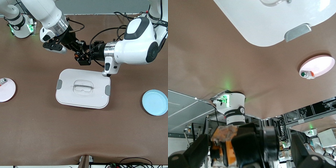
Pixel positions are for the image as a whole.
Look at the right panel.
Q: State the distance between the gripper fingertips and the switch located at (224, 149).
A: Approximately 3.6cm
